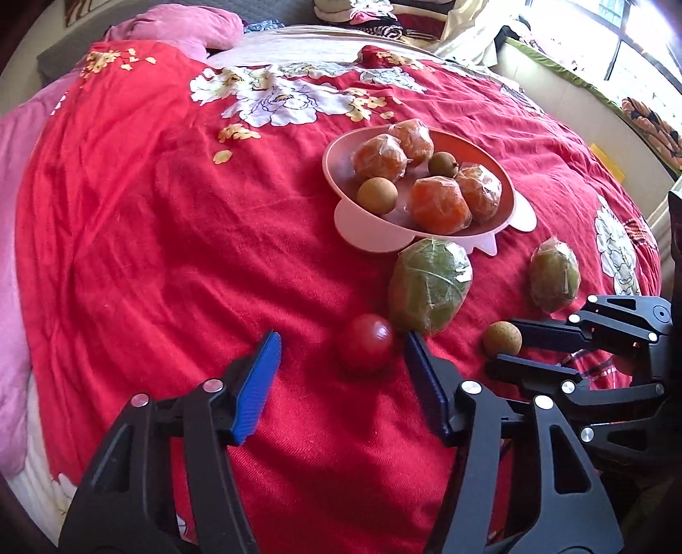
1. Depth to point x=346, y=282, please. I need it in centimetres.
It's 14.1cm away.
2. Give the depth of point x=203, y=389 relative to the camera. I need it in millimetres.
Looks like 70mm.
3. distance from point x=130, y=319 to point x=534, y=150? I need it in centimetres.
Around 43.9cm.
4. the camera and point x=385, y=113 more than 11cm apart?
Yep.
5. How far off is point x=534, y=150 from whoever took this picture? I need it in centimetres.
24.6cm from the camera.
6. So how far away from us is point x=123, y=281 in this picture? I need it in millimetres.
Roughly 131mm.
